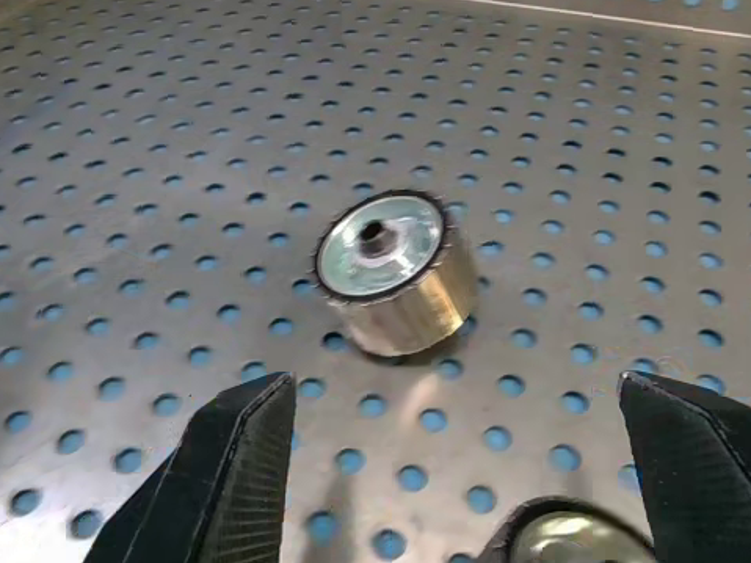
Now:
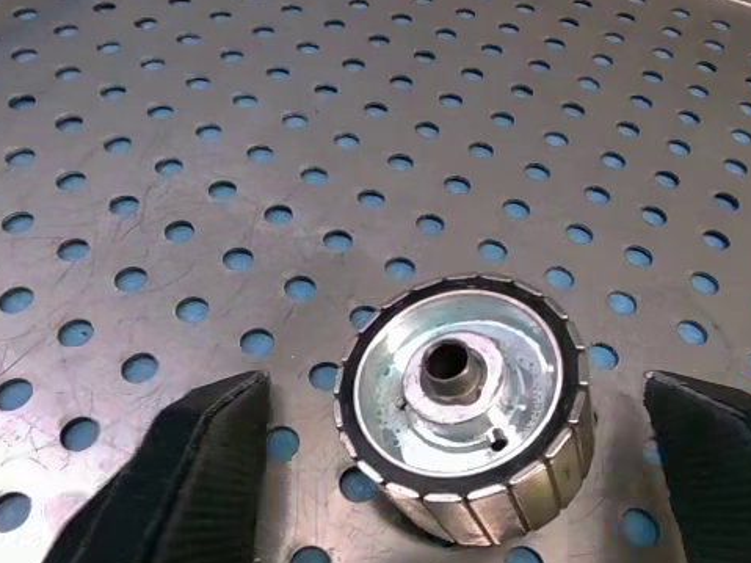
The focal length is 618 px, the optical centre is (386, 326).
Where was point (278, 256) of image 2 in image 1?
[261, 221]
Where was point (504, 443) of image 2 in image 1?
[410, 273]
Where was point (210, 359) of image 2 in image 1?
[228, 285]
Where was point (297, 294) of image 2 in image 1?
[277, 241]
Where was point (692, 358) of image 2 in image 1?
[543, 236]
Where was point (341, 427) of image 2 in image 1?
[315, 287]
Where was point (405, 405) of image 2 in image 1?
[351, 268]
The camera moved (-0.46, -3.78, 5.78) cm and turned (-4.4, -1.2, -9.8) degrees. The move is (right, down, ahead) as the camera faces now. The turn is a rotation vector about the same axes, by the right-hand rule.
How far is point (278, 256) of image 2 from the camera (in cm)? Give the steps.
Same point in image 1: (261, 221)
Lens distortion: small
Corrected for the turn = (261, 221) rotated by (4.4, 1.2, 9.8) degrees = (296, 153)
Parallax in y = 153 - 256 = -103 px
Pixels from centre = 153 - 326 = -173 px
Depth = (focal length × move down - pixels from centre × move ahead) / parallax = (618 × (-3.78) - (-173) × 5.78) / (-103) = (-2336.04 - (-999.94)) / (-103) = -1336.1 / (-103) = 13.0 cm
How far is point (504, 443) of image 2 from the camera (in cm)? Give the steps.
Same point in image 1: (410, 273)
Lens distortion: small
Corrected for the turn = (410, 273) rotated by (4.4, 1.2, 9.8) degrees = (436, 231)
Parallax in y = 231 - 443 = -212 px
Pixels from centre = 231 - 326 = -95 px
Depth = (focal length × move down - pixels from centre × move ahead) / parallax = (618 × (-3.78) - (-95) × 5.78) / (-212) = (-2336.04 - (-549.1)) / (-212) = -1786.94 / (-212) = 8.4 cm
